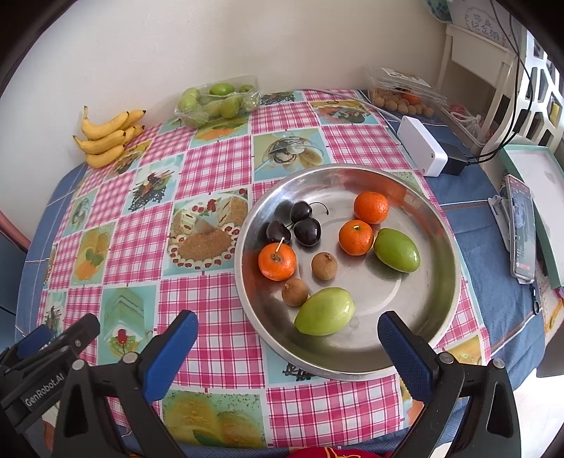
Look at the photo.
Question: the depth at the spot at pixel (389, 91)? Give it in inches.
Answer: 15 in

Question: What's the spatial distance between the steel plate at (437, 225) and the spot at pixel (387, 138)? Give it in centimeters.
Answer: 21 cm

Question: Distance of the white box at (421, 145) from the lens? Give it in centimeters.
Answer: 26 cm

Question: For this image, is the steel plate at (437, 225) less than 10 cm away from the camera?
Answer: nope

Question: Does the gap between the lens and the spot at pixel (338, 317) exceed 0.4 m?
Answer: nope

